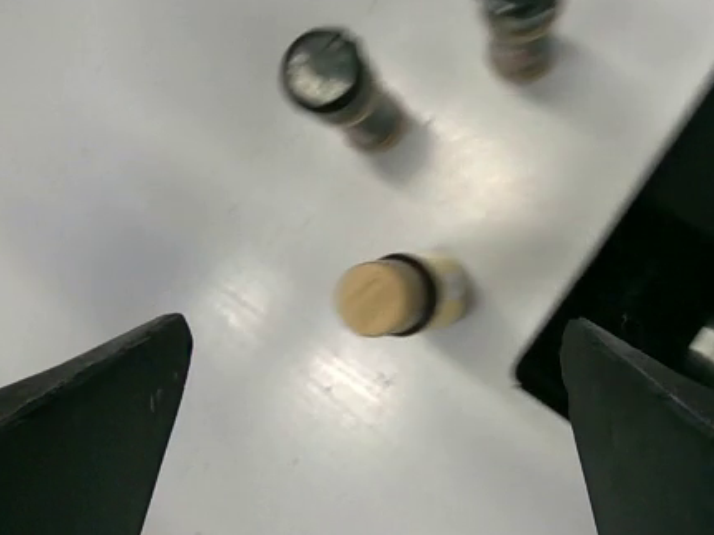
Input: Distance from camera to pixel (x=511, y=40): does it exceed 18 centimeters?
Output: Yep
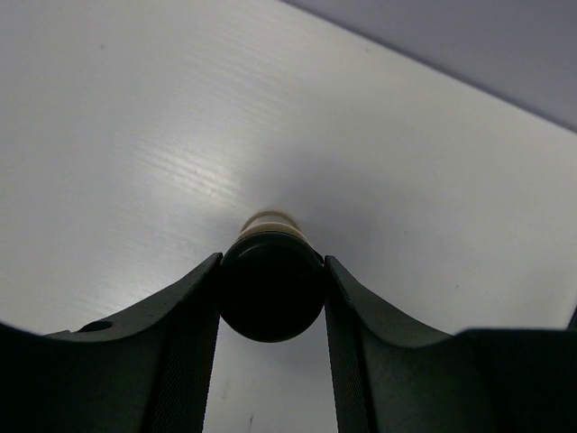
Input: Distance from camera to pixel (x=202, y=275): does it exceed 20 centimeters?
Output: Nope
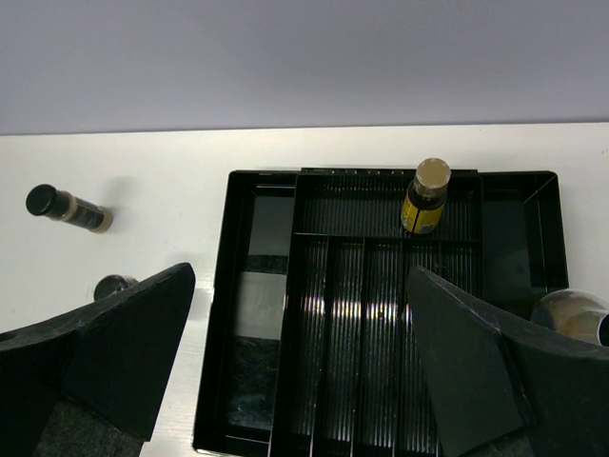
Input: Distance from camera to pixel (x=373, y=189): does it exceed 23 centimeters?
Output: Yep
